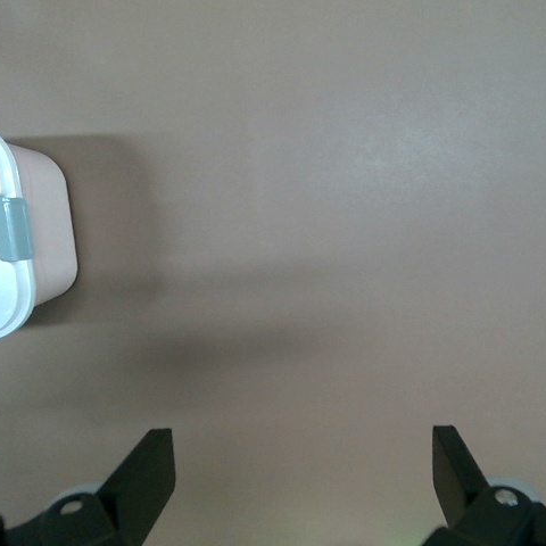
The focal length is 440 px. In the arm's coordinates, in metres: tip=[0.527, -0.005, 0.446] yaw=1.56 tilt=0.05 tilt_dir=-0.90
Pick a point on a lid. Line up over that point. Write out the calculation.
Lid: pixel (0, 250)
Spot straight below the gripper: (334, 270)
Offset right in the picture ~ -0.334 m
Offset up in the picture ~ 0.047 m
Picture right, in the arm's axes = (cos(yaw), sin(yaw)) = (cos(1.56), sin(1.56)) = (0.011, 1.000)
Picture up, in the arm's axes = (-sin(yaw), cos(yaw)) = (-1.000, 0.011)
Move = offset right * picture right + offset up * picture up = -0.334 * (0.011, 1.000) + 0.047 * (-1.000, 0.011) = (-0.051, -0.333) m
Goal = tip + move = (0.527, -0.005) + (-0.051, -0.333) = (0.476, -0.338) m
Length of the move = sqrt((-0.051)**2 + (-0.333)**2) = 0.337 m
Lined up already (within 0.02 m)? 0.337 >= 0.02, so no
